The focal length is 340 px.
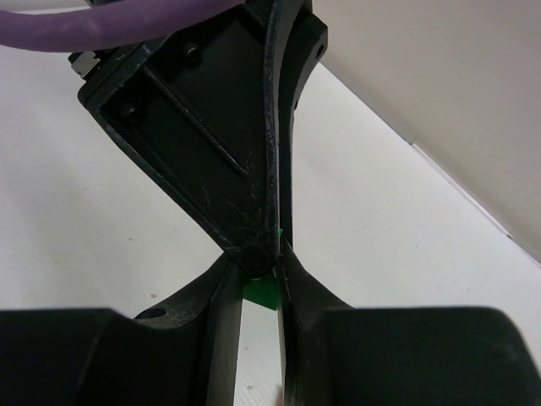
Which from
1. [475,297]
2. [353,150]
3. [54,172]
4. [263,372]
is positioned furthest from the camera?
[353,150]

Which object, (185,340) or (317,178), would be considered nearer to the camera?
(185,340)

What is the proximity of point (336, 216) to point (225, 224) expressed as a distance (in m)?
0.354

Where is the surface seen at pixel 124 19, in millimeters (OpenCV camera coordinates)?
(-40, -51, 90)

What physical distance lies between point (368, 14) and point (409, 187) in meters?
0.319

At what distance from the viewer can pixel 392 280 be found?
1.381 feet

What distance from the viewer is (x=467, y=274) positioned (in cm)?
45.9

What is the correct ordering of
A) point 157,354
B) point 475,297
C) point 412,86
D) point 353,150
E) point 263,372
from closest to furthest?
1. point 157,354
2. point 263,372
3. point 475,297
4. point 353,150
5. point 412,86

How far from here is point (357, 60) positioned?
2.107ft

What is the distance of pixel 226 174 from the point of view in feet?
0.386

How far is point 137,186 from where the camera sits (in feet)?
1.325

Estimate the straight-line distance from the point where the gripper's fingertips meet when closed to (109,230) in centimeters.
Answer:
27.6

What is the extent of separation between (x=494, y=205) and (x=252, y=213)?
0.580 m

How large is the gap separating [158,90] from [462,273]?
0.476m

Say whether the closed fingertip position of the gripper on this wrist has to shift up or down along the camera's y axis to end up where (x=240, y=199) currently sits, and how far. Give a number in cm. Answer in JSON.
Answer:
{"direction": "up", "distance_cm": 2.1}

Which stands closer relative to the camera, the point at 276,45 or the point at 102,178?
the point at 276,45

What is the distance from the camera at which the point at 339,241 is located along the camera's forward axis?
43.4 cm

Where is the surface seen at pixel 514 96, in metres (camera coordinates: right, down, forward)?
(0.345, -0.156, 0.471)

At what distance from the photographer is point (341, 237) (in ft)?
1.438

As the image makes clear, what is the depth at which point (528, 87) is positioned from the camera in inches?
17.86

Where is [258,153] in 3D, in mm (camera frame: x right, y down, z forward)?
(-5, -18, 118)

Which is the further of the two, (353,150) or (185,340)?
(353,150)

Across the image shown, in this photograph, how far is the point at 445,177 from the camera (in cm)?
57.1

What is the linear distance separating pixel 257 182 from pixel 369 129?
0.518 meters

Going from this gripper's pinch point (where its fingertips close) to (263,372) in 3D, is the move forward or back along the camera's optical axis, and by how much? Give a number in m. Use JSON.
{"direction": "forward", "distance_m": 0.173}

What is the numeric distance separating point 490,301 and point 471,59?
35.0cm

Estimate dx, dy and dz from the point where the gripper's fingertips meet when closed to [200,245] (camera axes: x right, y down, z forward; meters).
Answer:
(-0.076, 0.027, 0.232)
